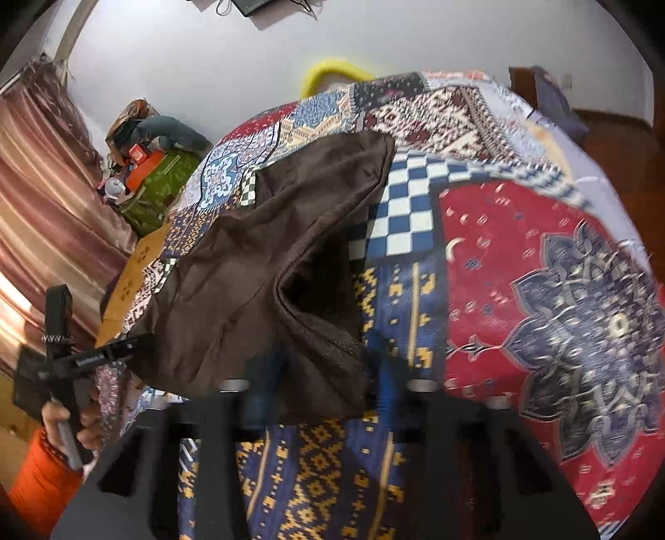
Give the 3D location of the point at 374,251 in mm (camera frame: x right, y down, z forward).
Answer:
(31, -15, 159)

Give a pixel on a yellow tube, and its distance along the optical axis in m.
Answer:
[333, 71], 0.929 m

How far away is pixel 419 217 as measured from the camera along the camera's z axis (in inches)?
5.99

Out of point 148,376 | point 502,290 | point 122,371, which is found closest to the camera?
point 502,290

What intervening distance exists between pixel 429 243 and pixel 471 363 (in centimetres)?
7.3

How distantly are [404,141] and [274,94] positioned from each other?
116.6 centimetres

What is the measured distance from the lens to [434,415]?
0.063 m

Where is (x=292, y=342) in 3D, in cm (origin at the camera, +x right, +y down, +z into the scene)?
(-1.7, 3.5, 13.1)

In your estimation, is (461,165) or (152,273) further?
(152,273)

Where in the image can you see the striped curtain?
(42, 187)

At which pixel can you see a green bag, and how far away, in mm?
(154, 195), 1207 mm

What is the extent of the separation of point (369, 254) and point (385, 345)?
60 millimetres

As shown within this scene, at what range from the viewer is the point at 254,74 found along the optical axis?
0.986 m

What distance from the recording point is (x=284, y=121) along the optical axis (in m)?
0.491

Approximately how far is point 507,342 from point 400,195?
4.66 inches

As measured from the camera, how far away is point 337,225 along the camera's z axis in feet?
0.547

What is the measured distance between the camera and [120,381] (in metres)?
0.291

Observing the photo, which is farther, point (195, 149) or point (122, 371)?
point (195, 149)

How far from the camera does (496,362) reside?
9.0cm

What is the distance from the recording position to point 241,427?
65 mm
